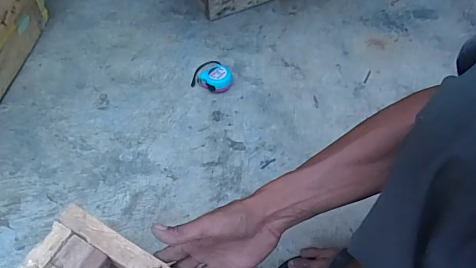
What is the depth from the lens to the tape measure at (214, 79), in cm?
83.9
